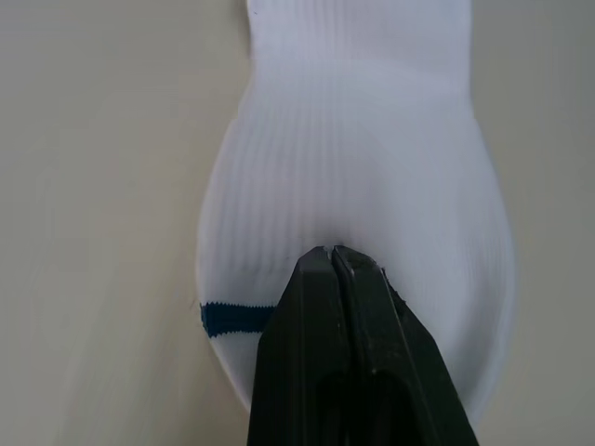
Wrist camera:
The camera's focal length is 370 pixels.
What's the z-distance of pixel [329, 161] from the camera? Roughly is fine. 11 centimeters
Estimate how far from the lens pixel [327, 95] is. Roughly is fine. 12 centimeters
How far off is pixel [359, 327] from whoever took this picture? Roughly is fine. 6 centimeters
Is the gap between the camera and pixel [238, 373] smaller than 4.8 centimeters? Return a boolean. false
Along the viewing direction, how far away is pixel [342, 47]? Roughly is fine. 13 centimeters
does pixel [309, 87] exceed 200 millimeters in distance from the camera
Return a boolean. false
